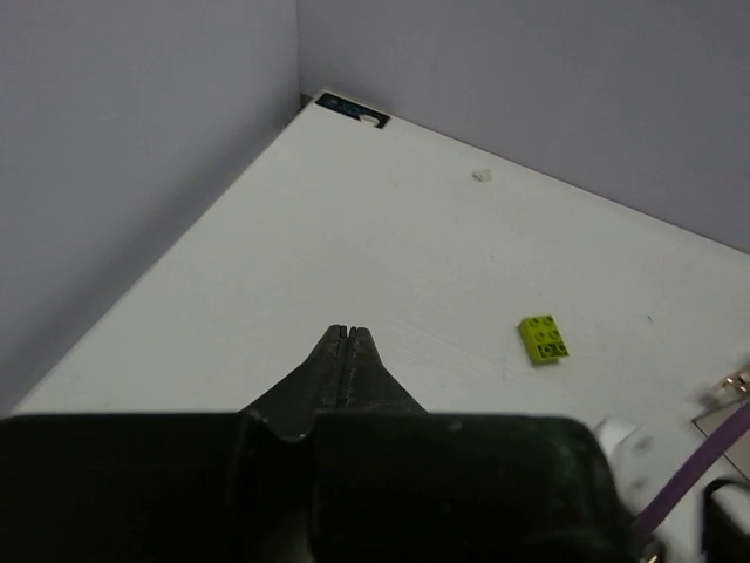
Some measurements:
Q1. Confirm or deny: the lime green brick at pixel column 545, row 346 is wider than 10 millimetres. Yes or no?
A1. Yes

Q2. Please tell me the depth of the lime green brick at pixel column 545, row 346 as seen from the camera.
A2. 45.5 centimetres

